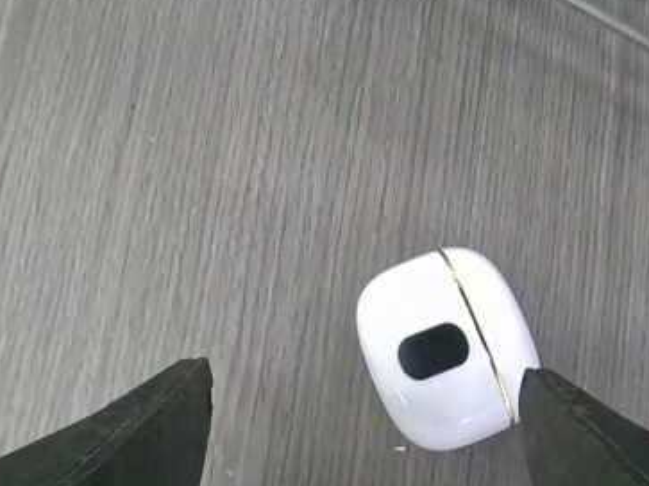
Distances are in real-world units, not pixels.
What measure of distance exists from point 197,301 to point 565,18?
0.488 ft

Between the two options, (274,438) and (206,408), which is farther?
(274,438)

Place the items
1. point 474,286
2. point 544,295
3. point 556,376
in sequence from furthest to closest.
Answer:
point 544,295 > point 474,286 > point 556,376

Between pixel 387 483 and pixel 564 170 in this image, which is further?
pixel 564 170

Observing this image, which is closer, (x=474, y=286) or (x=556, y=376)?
(x=556, y=376)

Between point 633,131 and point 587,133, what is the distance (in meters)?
0.01

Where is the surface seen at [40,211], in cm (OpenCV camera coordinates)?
(-8.5, -0.9, 21.7)

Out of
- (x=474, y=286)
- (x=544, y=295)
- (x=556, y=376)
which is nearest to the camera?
(x=556, y=376)

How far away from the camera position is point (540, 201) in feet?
0.70

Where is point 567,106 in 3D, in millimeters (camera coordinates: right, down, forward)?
(78, -43, 222)

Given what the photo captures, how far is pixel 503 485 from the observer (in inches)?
7.65

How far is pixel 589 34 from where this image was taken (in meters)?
0.23

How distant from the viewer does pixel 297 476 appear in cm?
19.6

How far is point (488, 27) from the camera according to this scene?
9.00 inches

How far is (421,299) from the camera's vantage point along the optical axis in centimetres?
18.5

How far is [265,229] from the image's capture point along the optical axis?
214 mm

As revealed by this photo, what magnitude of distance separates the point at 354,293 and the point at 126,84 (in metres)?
0.10

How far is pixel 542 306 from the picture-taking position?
206 millimetres

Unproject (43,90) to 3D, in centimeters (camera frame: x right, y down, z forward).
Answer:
(-8.6, -4.7, 22.7)

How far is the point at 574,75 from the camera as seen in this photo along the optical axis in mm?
224

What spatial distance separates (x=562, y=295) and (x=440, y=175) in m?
0.05

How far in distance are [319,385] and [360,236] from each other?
4.6cm

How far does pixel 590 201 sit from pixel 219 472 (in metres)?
0.14
